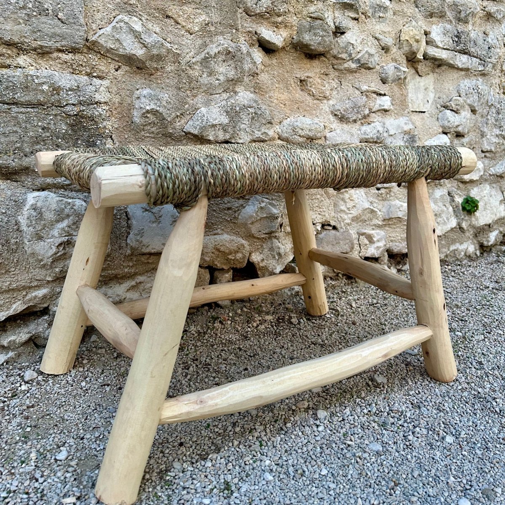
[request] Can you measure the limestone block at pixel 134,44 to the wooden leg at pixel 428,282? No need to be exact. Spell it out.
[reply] eighty centimetres
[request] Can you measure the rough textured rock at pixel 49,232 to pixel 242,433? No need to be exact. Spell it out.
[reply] fifty-eight centimetres
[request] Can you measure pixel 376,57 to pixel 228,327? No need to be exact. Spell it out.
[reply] eighty centimetres
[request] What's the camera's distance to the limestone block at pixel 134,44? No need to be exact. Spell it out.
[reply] one hundred thirty-four centimetres
